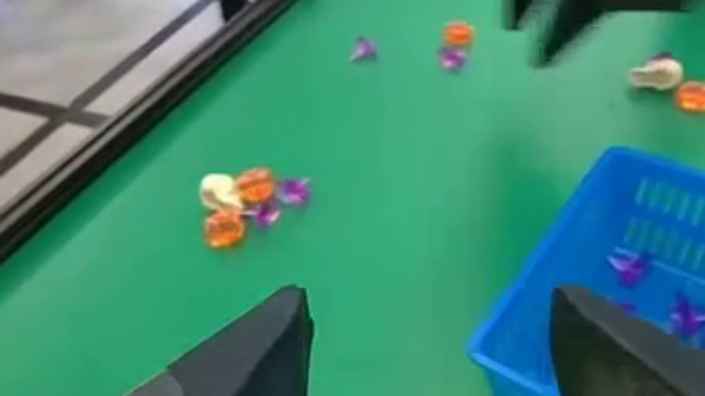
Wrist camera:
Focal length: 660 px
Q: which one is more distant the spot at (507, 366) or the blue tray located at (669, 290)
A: The blue tray located at (669, 290) is the farther one.
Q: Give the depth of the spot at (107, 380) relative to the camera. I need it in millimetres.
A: 314 millimetres, roughly.
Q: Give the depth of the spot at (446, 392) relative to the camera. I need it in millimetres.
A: Roughly 294 millimetres from the viewpoint.
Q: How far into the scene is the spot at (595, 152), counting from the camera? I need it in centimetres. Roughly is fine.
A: Estimated at 42 centimetres.
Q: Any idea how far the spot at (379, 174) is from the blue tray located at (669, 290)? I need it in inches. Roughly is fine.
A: The distance is about 7 inches.
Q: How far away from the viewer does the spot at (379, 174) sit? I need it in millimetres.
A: 428 millimetres or so.
